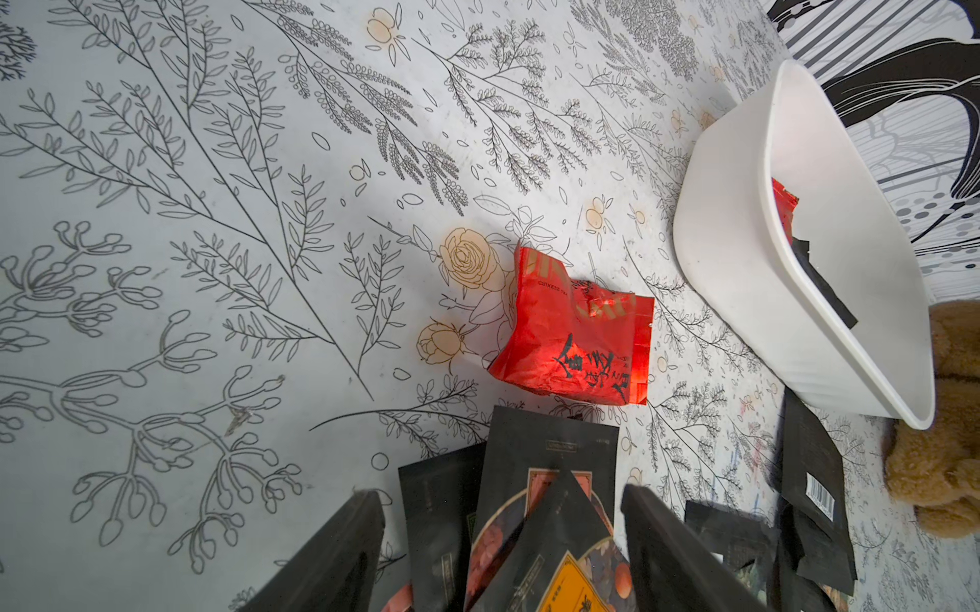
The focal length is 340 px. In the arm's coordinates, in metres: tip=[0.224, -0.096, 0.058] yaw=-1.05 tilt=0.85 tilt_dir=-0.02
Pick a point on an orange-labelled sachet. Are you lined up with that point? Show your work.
Orange-labelled sachet: at (552, 562)
Spot straight below the gripper: (444, 477)
Gap right in the picture ≈ 0.042 m
Gap up in the picture ≈ -0.032 m
Picture right, in the arm's axes = (cos(yaw), sin(yaw)) = (cos(-1.05), sin(-1.05)) = (0.498, -0.867)
Picture up, in the arm's axes = (-sin(yaw), cos(yaw)) = (0.867, 0.498)
Move = gap right · picture right + gap up · picture up = 0.042 · (0.498, -0.867) + (-0.032) · (0.867, 0.498) = (-0.007, -0.052) m
Goal = tip + move = (0.224, -0.096) + (-0.007, -0.052) = (0.217, -0.148) m
Distance to move = √((-0.007)² + (-0.052)²) = 0.052 m
Lined up (within 0.02 m)? 0.052 ≥ 0.02, so no
